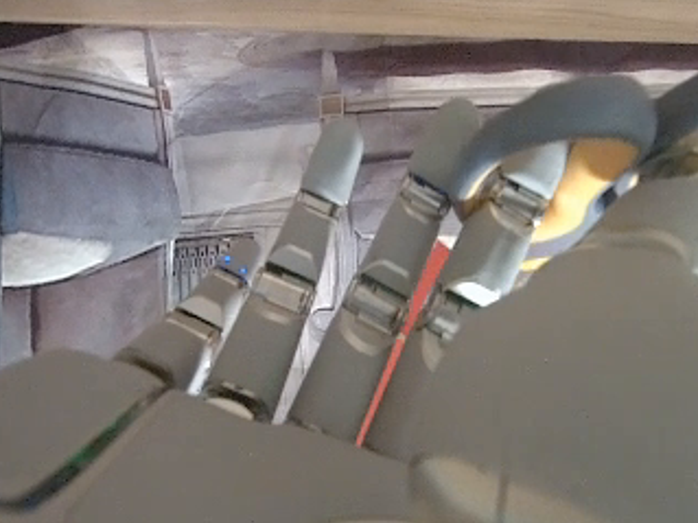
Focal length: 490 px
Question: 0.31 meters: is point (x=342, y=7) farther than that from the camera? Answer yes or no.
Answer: yes

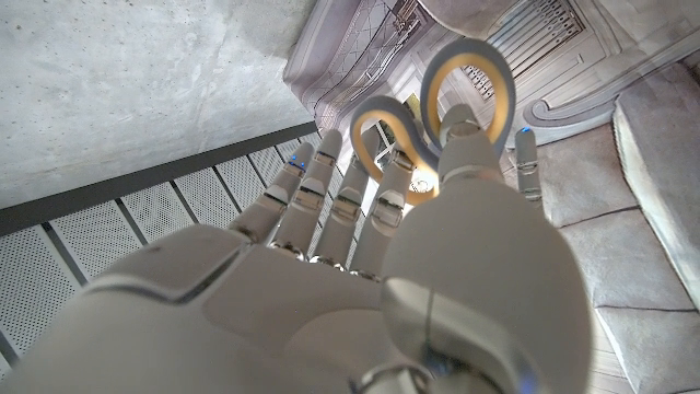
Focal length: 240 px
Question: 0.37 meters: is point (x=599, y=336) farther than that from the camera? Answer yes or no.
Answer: yes

